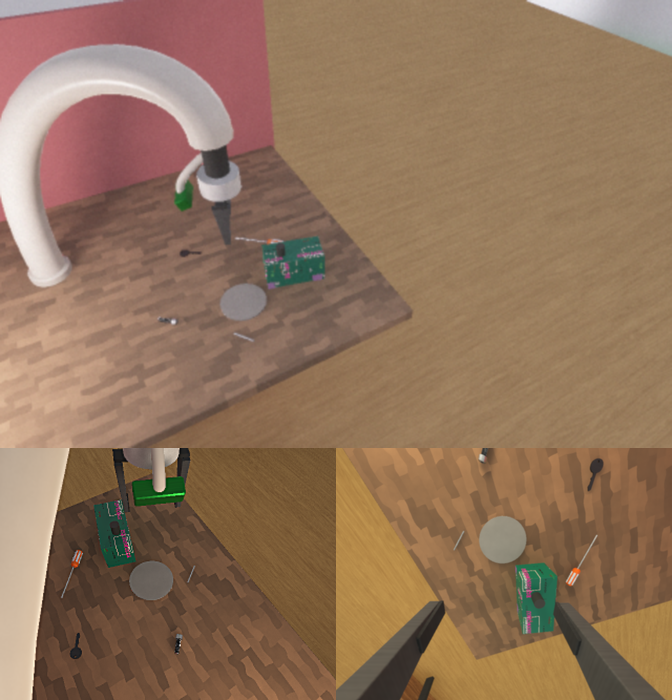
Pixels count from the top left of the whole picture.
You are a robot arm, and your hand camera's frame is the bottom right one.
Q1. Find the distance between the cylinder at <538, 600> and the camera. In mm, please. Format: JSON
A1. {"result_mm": 265}

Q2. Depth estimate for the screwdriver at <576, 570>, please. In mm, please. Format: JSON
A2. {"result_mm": 348}

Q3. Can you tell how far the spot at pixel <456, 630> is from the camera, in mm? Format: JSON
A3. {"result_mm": 1469}

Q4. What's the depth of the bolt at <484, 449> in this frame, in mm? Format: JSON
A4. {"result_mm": 245}

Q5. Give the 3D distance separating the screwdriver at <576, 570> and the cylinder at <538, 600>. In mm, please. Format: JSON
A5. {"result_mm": 148}

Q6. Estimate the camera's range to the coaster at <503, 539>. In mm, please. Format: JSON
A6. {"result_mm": 318}

